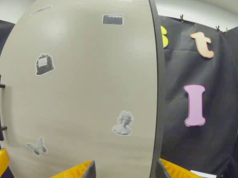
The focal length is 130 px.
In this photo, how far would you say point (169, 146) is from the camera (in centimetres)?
61.0

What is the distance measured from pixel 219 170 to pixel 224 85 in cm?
71.3

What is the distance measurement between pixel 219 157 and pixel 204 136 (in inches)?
10.10

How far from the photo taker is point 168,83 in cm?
71.0

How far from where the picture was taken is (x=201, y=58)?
72.7 centimetres

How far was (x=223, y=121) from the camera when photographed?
59.7cm

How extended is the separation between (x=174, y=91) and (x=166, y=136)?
297mm

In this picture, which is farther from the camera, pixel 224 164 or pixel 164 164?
pixel 224 164

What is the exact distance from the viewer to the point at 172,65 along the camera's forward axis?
29.11 inches

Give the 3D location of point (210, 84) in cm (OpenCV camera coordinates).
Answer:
(58.0, -6.6, 66.6)

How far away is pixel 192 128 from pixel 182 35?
74.0 cm

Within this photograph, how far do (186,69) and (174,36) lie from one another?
1.026ft

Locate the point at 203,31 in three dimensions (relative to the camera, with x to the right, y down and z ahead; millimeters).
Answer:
(650, -577, 766)

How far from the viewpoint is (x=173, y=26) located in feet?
2.655

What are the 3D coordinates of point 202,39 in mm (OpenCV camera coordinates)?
(611, -471, 754)

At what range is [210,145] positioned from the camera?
57.8 cm

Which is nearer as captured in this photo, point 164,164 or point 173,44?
point 164,164

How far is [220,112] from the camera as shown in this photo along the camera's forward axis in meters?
0.615

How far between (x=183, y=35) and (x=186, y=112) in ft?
2.110

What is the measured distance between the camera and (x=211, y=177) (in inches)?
12.98
